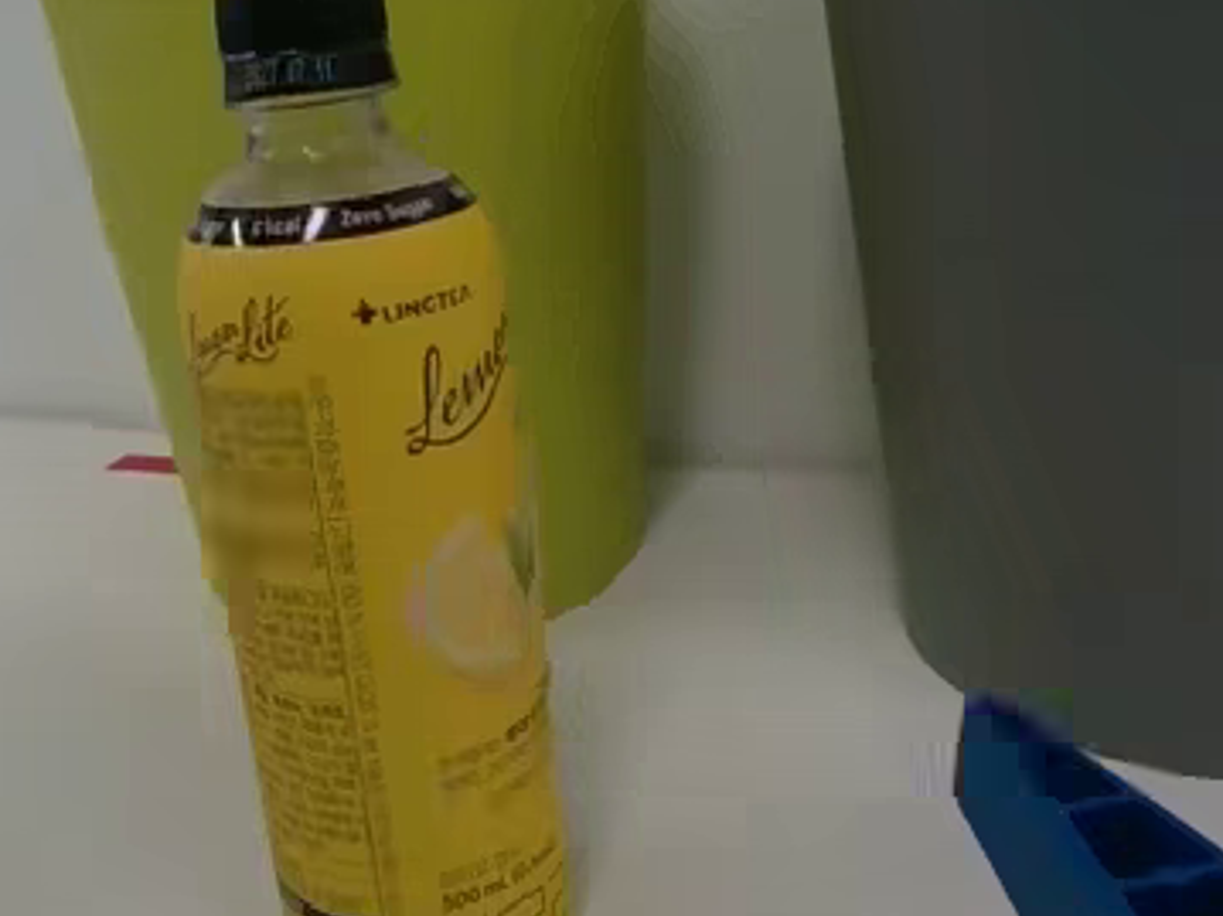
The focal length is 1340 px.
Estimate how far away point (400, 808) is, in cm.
25.3
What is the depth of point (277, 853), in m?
0.275
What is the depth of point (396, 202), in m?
0.228
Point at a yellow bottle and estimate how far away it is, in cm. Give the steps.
Position in the image: (369, 522)
Endpoints: (206, 517), (527, 476)
Apparent span = √((527 - 206)² + (517 - 476)²) = 324 px
Actual span ≈ 6.0 cm
Depth = focal length × actual span / apparent span = 1340 × 6.0 / 324 = 24.8 cm
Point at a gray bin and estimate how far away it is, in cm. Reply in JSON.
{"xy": [1067, 76], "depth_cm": 28.2}
